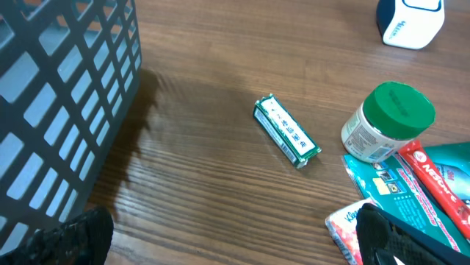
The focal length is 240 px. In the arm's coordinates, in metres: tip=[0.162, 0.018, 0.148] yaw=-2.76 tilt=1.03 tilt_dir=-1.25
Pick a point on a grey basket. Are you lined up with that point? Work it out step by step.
Grey basket: at (56, 105)
Spot straight below the gripper: (218, 258)
Error right in the picture ~ -0.115 m
Error up in the picture ~ 0.074 m
Picture right, in the arm's axes = (cos(yaw), sin(yaw)) = (cos(-2.76), sin(-2.76)) = (-0.928, -0.372)
Picture up, in the arm's axes = (-sin(yaw), cos(yaw)) = (0.372, -0.928)
Move = error right * picture right + error up * picture up = -0.115 * (-0.928, -0.372) + 0.074 * (0.372, -0.928) = (0.134, -0.026) m
Target = tip + move = (0.162, 0.018) + (0.134, -0.026) = (0.296, -0.008) m
Length of the move = sqrt(0.134**2 + (-0.026)**2) = 0.136 m
Lined up (within 0.02 m)? 0.136 >= 0.02, so no
